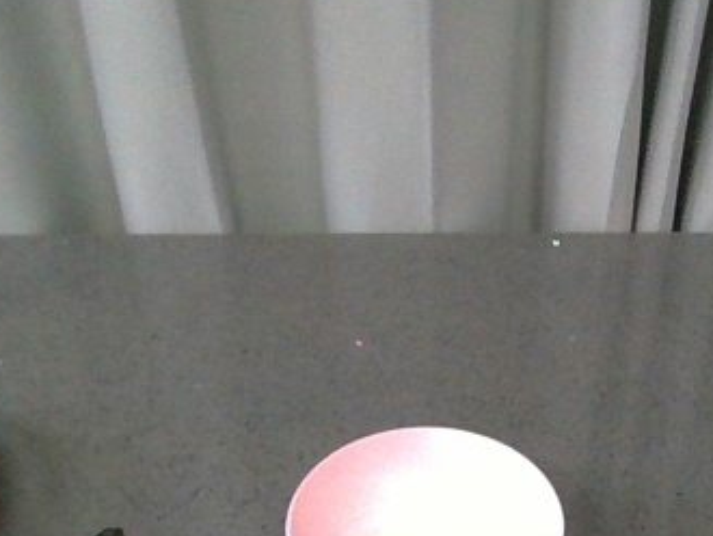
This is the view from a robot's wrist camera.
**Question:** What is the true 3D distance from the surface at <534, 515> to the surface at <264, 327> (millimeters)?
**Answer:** Looks like 272 mm.

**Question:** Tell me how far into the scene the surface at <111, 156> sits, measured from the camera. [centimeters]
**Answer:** About 73.3 cm.

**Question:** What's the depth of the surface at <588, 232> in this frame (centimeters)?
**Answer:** Estimated at 72.0 cm.

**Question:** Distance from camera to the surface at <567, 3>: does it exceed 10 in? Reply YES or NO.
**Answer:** YES.

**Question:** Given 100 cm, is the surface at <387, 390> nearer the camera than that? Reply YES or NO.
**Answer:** YES.

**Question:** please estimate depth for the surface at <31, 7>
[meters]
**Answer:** About 0.703 m from the camera.

